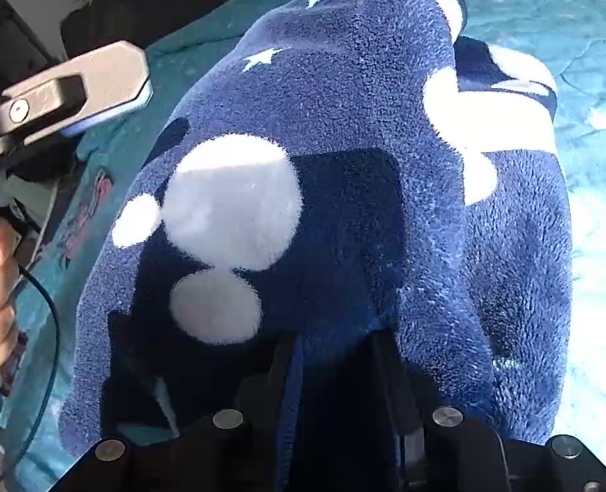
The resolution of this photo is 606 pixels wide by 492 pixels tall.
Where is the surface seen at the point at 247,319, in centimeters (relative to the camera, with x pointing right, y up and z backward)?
(-1.7, -2.2, -11.8)

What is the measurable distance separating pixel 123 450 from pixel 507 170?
0.479ft

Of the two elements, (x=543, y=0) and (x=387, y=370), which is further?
(x=543, y=0)

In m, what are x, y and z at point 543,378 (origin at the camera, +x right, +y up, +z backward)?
(0.070, -0.040, -0.097)

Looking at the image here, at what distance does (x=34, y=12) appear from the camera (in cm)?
127.4

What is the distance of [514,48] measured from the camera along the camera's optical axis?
245 millimetres

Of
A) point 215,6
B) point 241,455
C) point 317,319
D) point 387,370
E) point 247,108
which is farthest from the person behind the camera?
point 215,6

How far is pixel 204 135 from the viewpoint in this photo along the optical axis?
0.455ft

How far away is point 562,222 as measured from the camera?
117 millimetres

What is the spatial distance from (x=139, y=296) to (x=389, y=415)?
0.09m

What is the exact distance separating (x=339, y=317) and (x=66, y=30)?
168.7 centimetres

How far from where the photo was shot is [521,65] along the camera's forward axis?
175 mm

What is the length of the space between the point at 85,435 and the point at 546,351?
154 millimetres

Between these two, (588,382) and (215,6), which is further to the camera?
(215,6)

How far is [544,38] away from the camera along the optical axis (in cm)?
23.9

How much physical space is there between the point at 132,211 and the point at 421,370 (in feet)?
0.36

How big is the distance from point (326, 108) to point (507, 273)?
80 mm

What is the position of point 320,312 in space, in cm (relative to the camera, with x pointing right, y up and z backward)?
(0.5, -1.9, -11.4)

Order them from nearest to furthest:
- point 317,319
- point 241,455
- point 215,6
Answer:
point 241,455
point 317,319
point 215,6

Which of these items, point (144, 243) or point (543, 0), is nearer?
point (144, 243)

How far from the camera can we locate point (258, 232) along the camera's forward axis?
0.12m

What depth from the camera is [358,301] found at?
0.11 metres

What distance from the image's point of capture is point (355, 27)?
137 mm
